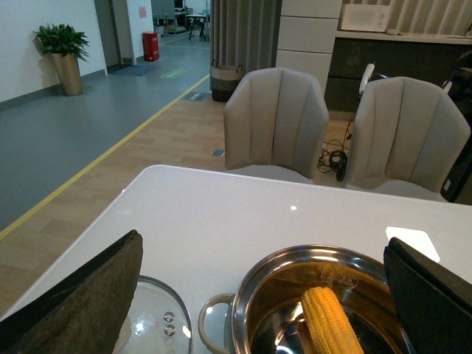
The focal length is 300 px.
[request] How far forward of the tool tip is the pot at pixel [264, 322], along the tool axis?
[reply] Still 16.2 cm.
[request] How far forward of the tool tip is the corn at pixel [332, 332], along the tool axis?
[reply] Still 13.4 cm.
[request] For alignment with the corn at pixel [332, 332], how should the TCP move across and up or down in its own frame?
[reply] Move 10.7 cm to the right and 26.0 cm down.
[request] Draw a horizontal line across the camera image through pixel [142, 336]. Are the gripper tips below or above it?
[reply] In the camera image, the gripper tips are above pixel [142, 336].
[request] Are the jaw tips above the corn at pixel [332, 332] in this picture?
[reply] Yes.
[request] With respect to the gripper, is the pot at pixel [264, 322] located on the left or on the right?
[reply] Right, as far as I can tell.
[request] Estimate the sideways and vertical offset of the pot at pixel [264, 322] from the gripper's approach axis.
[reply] The sideways and vertical offset from the gripper's axis to the pot at pixel [264, 322] is 3.0 cm to the right and 28.2 cm down.
